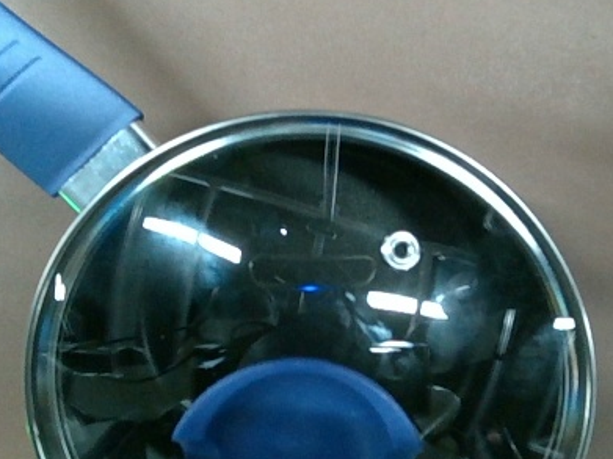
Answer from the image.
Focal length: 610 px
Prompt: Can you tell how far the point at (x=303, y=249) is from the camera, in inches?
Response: Estimated at 6.8in.

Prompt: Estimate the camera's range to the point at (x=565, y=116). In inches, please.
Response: About 9.8in.

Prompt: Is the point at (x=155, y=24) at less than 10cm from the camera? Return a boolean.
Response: false

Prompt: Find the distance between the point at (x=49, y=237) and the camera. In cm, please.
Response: Roughly 26.9cm from the viewpoint.

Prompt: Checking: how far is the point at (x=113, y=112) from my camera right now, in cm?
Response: It's 18.2cm away.

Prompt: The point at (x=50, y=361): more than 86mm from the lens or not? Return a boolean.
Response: true

